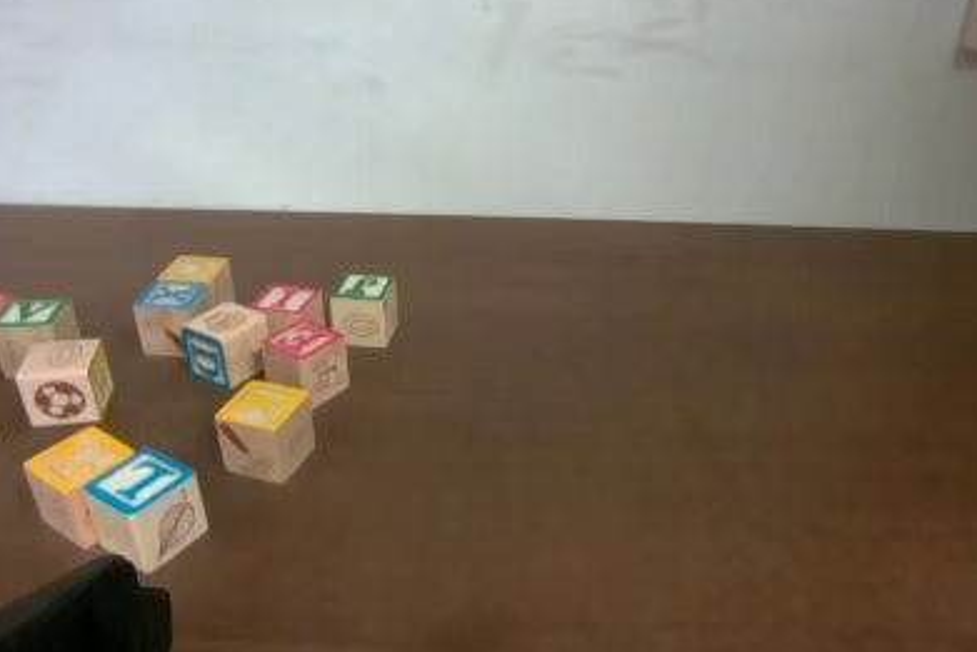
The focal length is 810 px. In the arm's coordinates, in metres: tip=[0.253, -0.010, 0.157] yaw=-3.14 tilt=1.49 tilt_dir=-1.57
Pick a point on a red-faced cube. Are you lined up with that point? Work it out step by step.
Red-faced cube: pixel (306, 350)
Where the gripper would land, going straight down: below the picture
Offset right in the picture ≈ -0.114 m
Offset up in the picture ≈ 0.269 m
Picture right, in the arm's axes = (cos(yaw), sin(yaw)) = (cos(-3.14), sin(-3.14)) = (-1.000, -0.002)
Picture up, in the arm's axes = (-sin(yaw), cos(yaw)) = (0.002, -1.000)
Move = offset right * picture right + offset up * picture up = -0.114 * (-1.000, -0.002) + 0.269 * (0.002, -1.000) = (0.115, -0.269) m
Target = tip + move = (0.253, -0.010) + (0.115, -0.269) = (0.368, -0.279) m
Distance to move = sqrt(0.115^2 + (-0.269)^2) = 0.293 m
Lined up (within 0.02 m)? 0.293 >= 0.02, so no
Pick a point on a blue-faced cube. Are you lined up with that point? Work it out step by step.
Blue-faced cube: pixel (143, 498)
Where the gripper would land, going straight down: below the picture
Offset right in the picture ≈ -0.147 m
Offset up in the picture ≈ 0.163 m
Picture right, in the arm's axes = (cos(yaw), sin(yaw)) = (cos(-3.14), sin(-3.14)) = (-1.000, -0.002)
Picture up, in the arm's axes = (-sin(yaw), cos(yaw)) = (0.002, -1.000)
Move = offset right * picture right + offset up * picture up = -0.147 * (-1.000, -0.002) + 0.163 * (0.002, -1.000) = (0.147, -0.163) m
Target = tip + move = (0.253, -0.010) + (0.147, -0.163) = (0.400, -0.173) m
Distance to move = sqrt(0.147^2 + (-0.163)^2) = 0.219 m
Lined up (within 0.02 m)? 0.219 >= 0.02, so no
